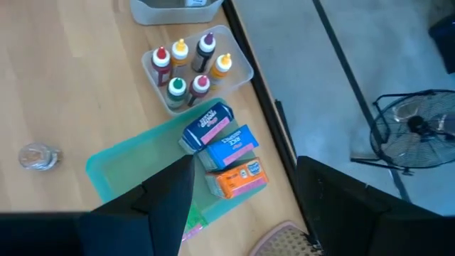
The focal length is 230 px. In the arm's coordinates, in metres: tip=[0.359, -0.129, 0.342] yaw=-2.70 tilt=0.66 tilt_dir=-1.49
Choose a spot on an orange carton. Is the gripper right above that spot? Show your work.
Orange carton: at (238, 178)
Going straight down, the gripper lands at: (183, 180)
Gap right in the picture ≈ 0.071 m
Gap up in the picture ≈ 0.000 m
Picture right, in the arm's axes = (cos(yaw), sin(yaw)) = (cos(-2.70), sin(-2.70)) = (-0.904, -0.427)
Picture up, in the arm's axes = (-sin(yaw), cos(yaw)) = (0.427, -0.904)
Move = gap right · picture right + gap up · picture up = 0.071 · (-0.904, -0.427) + 0.000 · (0.427, -0.904) = (-0.064, -0.030) m
Target = tip + move = (0.359, -0.129) + (-0.064, -0.030) = (0.295, -0.159) m
Length of the move = √((-0.064)² + (-0.030)²) = 0.071 m
Lined up (within 0.02 m)? 0.071 ≥ 0.02, so no
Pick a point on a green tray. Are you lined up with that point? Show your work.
Green tray: at (136, 171)
Going straight down, the gripper lands at: (183, 180)
Gap right in the picture ≈ -0.086 m
Gap up in the picture ≈ 0.014 m
Picture right, in the arm's axes = (cos(yaw), sin(yaw)) = (cos(-2.70), sin(-2.70)) = (-0.904, -0.427)
Picture up, in the arm's axes = (-sin(yaw), cos(yaw)) = (0.427, -0.904)
Move = gap right · picture right + gap up · picture up = -0.086 · (-0.904, -0.427) + 0.014 · (0.427, -0.904) = (0.084, 0.024) m
Target = tip + move = (0.359, -0.129) + (0.084, 0.024) = (0.443, -0.105) m
Length of the move = √(0.084² + 0.024²) = 0.087 m
Lined up (within 0.02 m)? 0.087 ≥ 0.02, so no
